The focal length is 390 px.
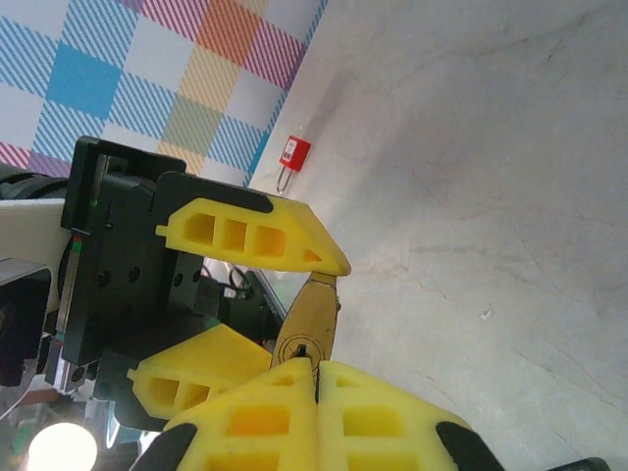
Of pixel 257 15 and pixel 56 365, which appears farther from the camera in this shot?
pixel 257 15

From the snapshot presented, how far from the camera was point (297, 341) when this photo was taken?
11.8cm

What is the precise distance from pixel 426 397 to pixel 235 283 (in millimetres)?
412

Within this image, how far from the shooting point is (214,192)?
129 millimetres

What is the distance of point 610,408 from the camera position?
0.215m

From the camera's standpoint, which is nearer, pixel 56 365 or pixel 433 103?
pixel 56 365

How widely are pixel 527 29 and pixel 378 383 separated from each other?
35.2 cm

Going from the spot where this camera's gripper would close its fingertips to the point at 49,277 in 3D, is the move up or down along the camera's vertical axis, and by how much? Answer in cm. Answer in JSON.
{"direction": "up", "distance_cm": 2.3}

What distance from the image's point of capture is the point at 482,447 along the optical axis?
58mm

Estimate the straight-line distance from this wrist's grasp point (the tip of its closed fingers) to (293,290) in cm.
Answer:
41.8

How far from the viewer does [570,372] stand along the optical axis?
0.235 m

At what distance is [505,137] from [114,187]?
0.960ft

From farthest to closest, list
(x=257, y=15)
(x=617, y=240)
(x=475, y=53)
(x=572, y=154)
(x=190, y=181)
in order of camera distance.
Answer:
(x=257, y=15) > (x=475, y=53) > (x=572, y=154) > (x=617, y=240) > (x=190, y=181)

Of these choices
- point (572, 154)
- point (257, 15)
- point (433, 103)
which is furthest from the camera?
point (257, 15)

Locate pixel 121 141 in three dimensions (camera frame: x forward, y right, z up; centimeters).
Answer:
(65.5, -32.2, 16.3)

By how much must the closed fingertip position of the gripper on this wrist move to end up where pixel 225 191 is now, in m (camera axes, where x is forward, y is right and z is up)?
(0.036, -0.030, 0.050)

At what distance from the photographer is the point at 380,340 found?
1.203 ft

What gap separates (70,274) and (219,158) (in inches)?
24.57

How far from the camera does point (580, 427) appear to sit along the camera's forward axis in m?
0.224

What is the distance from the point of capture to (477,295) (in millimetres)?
297

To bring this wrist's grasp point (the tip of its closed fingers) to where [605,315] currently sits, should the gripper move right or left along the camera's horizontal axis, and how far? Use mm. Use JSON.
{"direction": "right", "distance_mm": 175}

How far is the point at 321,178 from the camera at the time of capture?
0.520 meters

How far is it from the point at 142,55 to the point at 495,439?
2.229 feet

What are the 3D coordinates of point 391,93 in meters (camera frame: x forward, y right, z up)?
(0.441, 0.094, 0.164)

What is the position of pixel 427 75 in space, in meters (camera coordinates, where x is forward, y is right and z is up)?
(0.399, 0.123, 0.168)

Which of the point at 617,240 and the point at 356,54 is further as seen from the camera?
the point at 356,54

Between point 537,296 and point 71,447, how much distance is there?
945 millimetres
